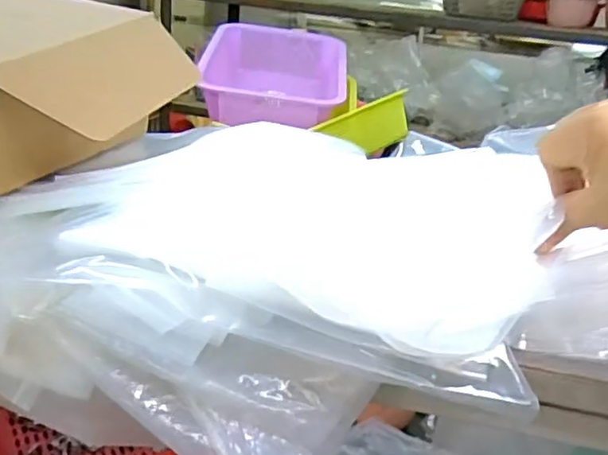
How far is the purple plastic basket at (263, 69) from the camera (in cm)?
98.5
